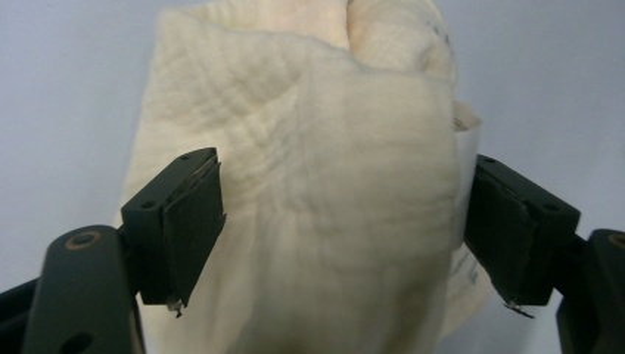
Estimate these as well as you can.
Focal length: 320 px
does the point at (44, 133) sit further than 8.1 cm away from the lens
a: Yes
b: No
a
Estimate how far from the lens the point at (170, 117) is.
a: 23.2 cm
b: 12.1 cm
b
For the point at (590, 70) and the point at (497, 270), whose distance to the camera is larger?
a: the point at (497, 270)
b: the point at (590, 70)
b
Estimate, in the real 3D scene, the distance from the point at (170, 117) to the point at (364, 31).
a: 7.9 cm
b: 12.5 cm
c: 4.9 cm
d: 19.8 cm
a
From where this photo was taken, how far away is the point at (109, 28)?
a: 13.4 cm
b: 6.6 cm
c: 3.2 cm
a
